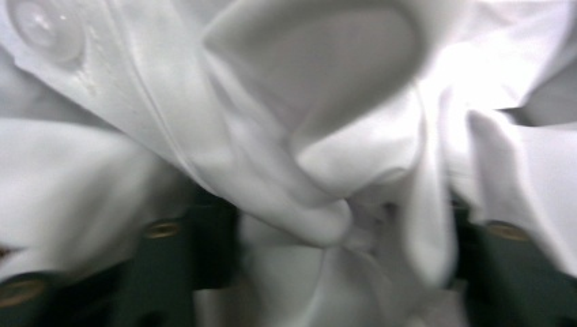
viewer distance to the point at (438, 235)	8 cm
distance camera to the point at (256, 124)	9 cm
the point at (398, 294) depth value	9 cm
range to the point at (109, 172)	9 cm
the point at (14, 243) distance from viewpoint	8 cm
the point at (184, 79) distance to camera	9 cm
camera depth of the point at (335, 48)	9 cm
